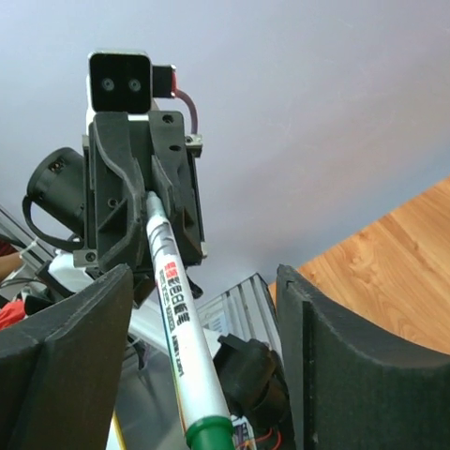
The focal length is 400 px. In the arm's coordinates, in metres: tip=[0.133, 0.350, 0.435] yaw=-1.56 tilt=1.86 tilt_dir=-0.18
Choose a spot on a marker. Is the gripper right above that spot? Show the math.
Marker: at (205, 422)
Where the gripper would land: (204, 275)
Offset right in the picture ≈ 0.009 m
Offset up in the picture ≈ -0.067 m
Picture right, in the arm's axes = (cos(yaw), sin(yaw)) = (cos(-1.56), sin(-1.56)) = (0.011, -1.000)
Picture up, in the arm's axes = (-sin(yaw), cos(yaw)) = (1.000, 0.011)
Move = offset right × picture right + offset up × picture up = 0.009 × (0.011, -1.000) + (-0.067) × (1.000, 0.011) = (-0.067, -0.010) m
Goal = tip + move = (0.133, 0.350) + (-0.067, -0.010) = (0.066, 0.340) m
Length of the move = √((-0.067)² + (-0.010)²) = 0.068 m
Lined up (within 0.02 m)? 0.068 ≥ 0.02, so no
